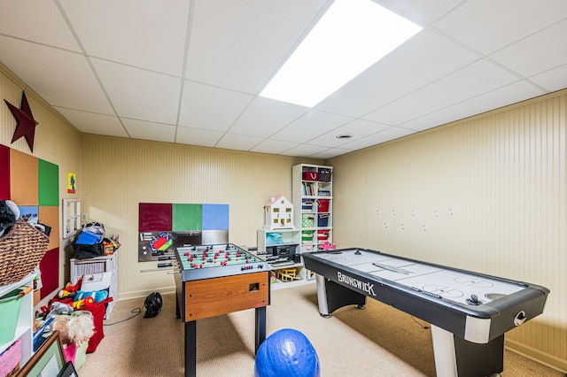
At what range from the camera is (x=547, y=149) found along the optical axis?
221 cm

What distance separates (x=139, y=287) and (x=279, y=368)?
2952 millimetres

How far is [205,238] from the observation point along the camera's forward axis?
13.4 feet

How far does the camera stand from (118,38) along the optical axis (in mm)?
1440

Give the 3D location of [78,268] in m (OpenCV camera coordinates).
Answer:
(-2.30, 0.90, 2.82)

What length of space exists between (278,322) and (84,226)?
2.57m

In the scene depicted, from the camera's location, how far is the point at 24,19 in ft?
4.25

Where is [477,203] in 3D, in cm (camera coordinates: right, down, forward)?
(207, 16, 267)

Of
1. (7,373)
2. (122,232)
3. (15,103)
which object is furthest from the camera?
(122,232)

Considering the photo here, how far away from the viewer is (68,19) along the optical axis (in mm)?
1294

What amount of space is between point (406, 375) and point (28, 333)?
264cm

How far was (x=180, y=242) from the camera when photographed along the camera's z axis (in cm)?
391

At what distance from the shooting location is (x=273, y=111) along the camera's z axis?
102 inches

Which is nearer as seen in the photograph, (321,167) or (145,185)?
(145,185)

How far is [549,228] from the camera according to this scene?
7.18 ft

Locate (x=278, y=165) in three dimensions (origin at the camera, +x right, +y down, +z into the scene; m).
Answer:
(-0.09, -0.43, 4.79)

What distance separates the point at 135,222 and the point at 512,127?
469 cm

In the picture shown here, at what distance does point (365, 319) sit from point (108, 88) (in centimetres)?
349

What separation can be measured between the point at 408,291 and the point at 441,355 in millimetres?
462

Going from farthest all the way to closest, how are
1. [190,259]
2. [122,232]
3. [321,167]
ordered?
[321,167] > [122,232] > [190,259]

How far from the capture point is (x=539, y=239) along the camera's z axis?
2246 millimetres

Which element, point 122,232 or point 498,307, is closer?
point 498,307

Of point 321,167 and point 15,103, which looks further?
point 321,167
